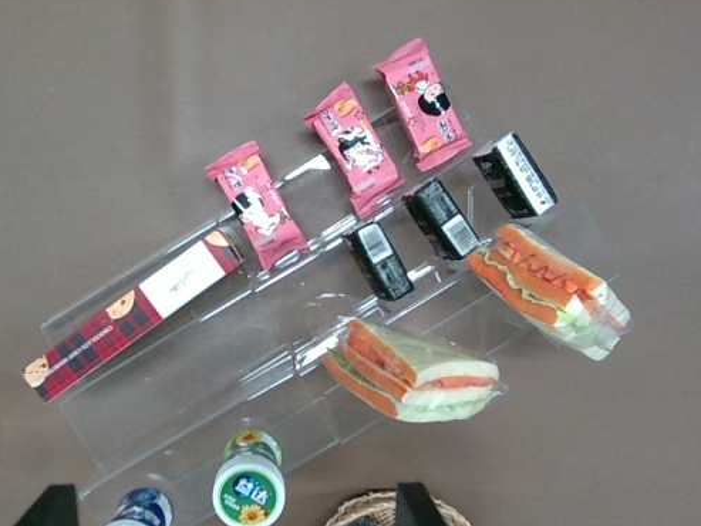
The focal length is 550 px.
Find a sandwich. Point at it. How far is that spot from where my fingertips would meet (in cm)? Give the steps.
Where the fingertips would meet: pixel (241, 489), depth ≈ 15.5 cm
Sandwich: pixel (562, 299), depth ≈ 37.3 cm
Forward = object depth - fingertip depth = 37.3 - 15.5 = 21.8 cm
Right of the fingertips ≈ 20.6 cm
Down from the fingertips ≈ -5.4 cm
Distance = √(forward² + right² + down²) = √(21.8² + 20.6² + (-5.4)²) = 30.5 cm
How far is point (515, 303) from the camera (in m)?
0.41
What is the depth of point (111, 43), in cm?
60.2
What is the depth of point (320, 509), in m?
0.65
